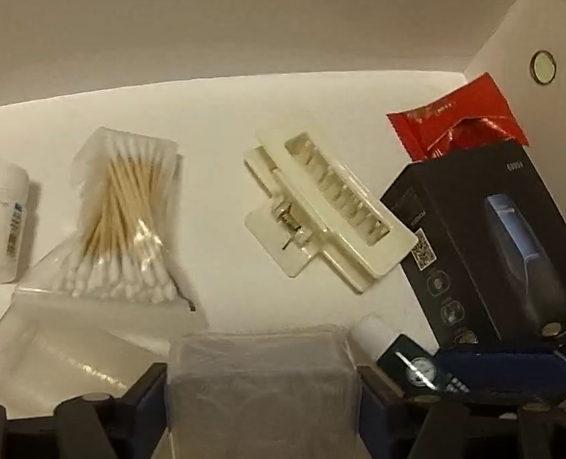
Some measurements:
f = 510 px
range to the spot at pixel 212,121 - 0.256 metres
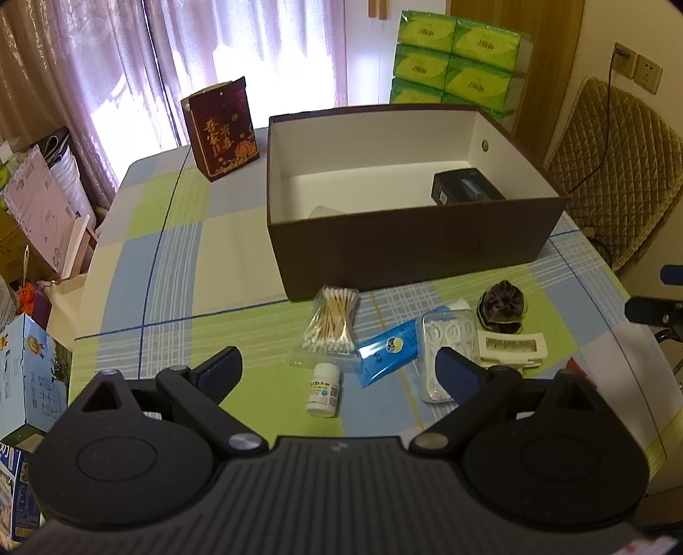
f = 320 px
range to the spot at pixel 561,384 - 0.074 metres
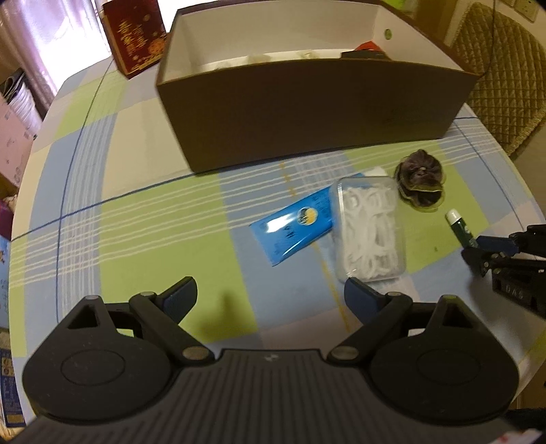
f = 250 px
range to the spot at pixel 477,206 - 0.241 metres
